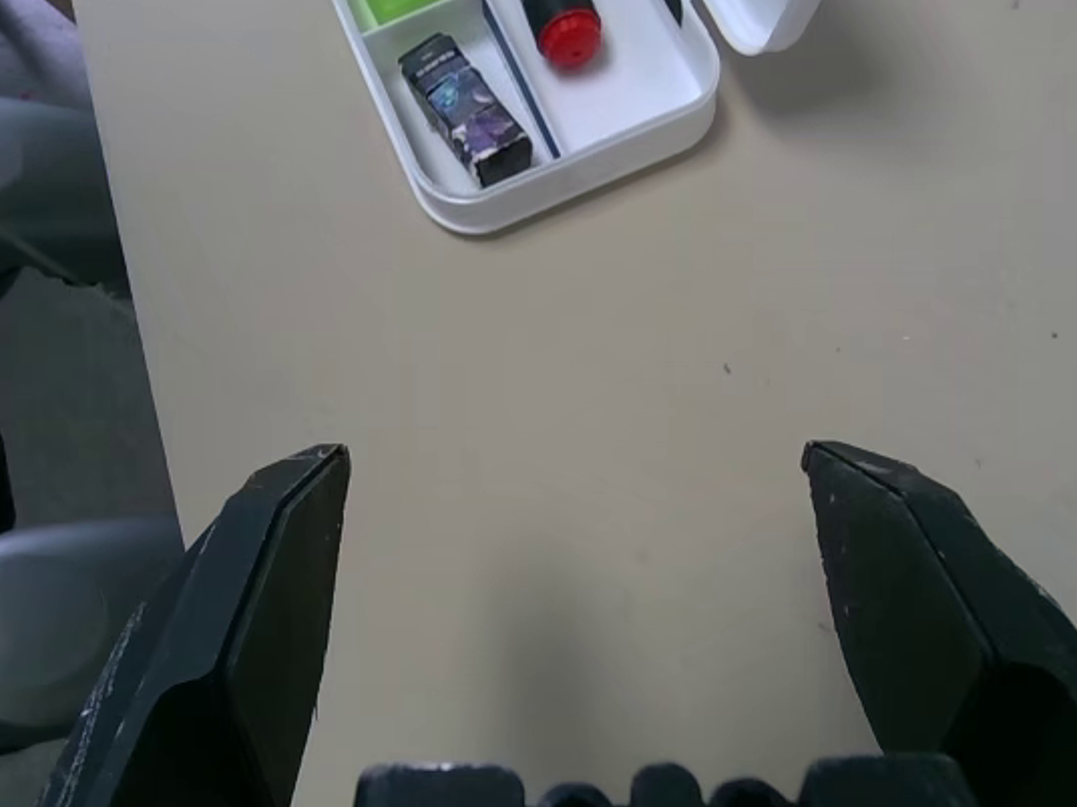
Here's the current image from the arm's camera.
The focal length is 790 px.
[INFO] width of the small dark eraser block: 1.7 centimetres
